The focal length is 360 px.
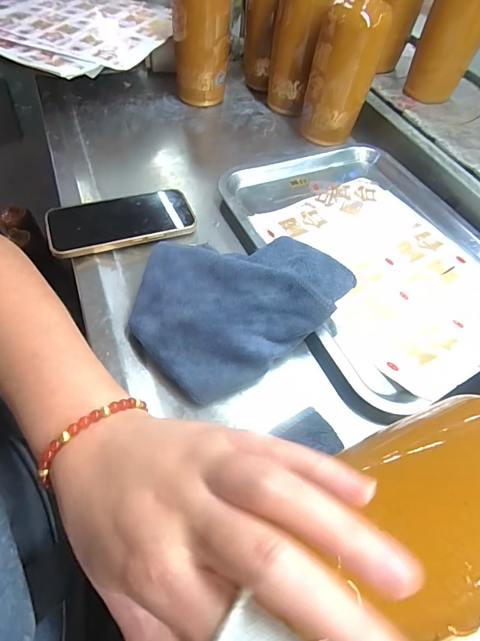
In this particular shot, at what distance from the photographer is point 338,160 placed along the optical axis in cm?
52.2

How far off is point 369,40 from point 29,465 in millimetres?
589

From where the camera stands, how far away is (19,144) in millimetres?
1674

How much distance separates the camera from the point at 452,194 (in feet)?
1.563

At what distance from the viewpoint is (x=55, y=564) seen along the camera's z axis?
0.793 feet

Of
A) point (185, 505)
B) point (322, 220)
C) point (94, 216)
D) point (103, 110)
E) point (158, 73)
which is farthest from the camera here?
point (158, 73)

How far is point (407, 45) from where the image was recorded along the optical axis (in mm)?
673

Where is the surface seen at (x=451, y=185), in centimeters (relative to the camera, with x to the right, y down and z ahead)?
(27.3, -17.5, 47.6)

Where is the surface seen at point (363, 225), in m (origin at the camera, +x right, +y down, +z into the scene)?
(0.153, -0.119, 0.457)

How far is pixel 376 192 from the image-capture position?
49.9 cm

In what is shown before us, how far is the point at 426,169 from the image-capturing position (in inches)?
19.66

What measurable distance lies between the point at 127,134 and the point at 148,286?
1.063 feet

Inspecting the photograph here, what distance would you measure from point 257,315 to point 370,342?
0.124m

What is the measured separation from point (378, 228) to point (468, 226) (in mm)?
114

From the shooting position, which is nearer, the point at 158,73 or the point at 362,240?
the point at 362,240

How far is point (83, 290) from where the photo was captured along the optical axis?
0.363m

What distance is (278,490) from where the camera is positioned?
0.422 feet

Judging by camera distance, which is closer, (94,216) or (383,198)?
(94,216)

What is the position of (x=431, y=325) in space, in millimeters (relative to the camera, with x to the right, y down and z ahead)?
(194, 5, 378)

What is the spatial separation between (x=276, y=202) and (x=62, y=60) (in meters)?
0.357

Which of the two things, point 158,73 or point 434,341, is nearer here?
point 434,341

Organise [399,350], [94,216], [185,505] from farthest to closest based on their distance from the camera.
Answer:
1. [94,216]
2. [399,350]
3. [185,505]

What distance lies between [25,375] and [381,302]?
0.332 metres
